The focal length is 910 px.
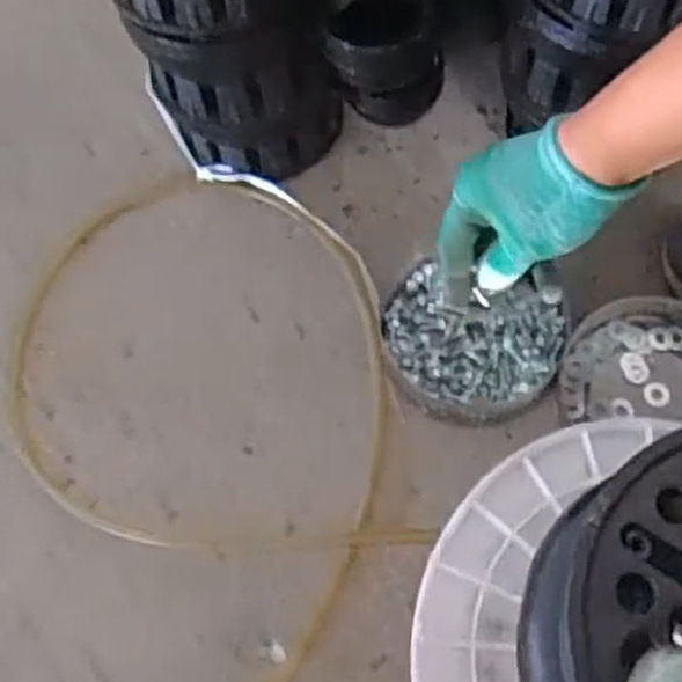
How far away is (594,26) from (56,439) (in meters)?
0.45

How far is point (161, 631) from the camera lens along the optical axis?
60.1cm

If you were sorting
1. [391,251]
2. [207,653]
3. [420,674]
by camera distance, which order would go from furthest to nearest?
[391,251] > [207,653] > [420,674]

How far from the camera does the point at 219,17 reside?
1.814 ft

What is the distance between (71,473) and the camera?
0.65m

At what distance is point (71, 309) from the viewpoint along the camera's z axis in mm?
702

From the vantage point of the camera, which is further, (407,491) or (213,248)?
(213,248)

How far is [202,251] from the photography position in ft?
2.34

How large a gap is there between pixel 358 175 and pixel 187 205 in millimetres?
139

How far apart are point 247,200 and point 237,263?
2.17 inches

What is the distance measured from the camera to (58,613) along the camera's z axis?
2.002ft

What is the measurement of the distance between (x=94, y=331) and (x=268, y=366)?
0.431 feet

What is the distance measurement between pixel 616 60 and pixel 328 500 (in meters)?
0.35

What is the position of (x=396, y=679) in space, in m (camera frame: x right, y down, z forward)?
(0.035, 0.201, 0.581)

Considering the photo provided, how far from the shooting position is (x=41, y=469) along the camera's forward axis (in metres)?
0.65

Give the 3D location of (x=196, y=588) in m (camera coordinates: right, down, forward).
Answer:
(-0.089, 0.152, 0.610)

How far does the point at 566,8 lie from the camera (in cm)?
54.9

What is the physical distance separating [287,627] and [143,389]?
0.630 feet

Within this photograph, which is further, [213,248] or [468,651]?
[213,248]

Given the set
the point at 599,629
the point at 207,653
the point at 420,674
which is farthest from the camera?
the point at 207,653

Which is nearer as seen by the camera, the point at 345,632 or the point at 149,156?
the point at 345,632

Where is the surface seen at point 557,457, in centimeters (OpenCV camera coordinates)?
(9.7, 5.1, 40.9)

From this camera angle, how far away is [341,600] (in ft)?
1.98
